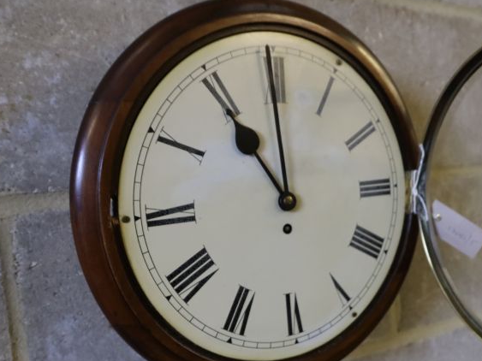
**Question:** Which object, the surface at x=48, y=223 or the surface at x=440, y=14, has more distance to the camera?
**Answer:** Out of the surface at x=48, y=223 and the surface at x=440, y=14, the one further from the camera is the surface at x=440, y=14.

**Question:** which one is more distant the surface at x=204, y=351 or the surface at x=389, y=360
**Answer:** Of the surface at x=204, y=351 and the surface at x=389, y=360, the one with the larger depth is the surface at x=389, y=360.

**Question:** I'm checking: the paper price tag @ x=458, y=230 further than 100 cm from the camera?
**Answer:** no

